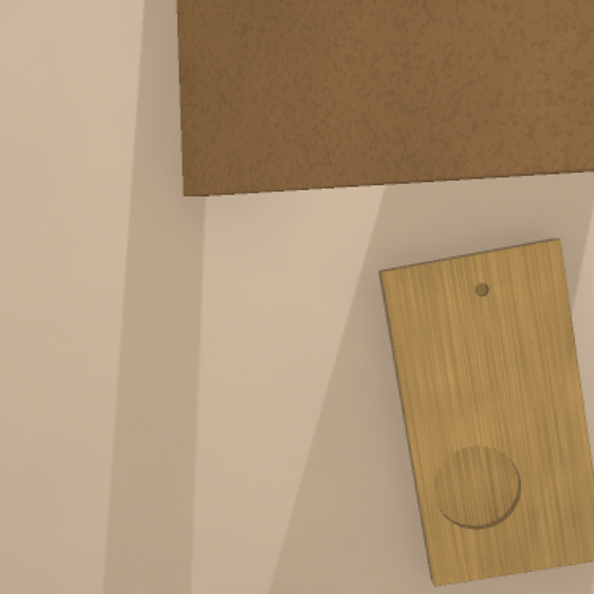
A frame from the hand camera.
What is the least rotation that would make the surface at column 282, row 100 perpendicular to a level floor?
Approximately 36°.
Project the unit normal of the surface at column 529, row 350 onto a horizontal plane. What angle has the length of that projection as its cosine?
Approximately 90°.
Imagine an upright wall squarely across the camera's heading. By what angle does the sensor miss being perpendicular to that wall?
Approximately 6°.
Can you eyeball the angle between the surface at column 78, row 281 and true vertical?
Approximately 90°.
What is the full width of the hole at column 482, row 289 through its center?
Approximately 0.6cm.
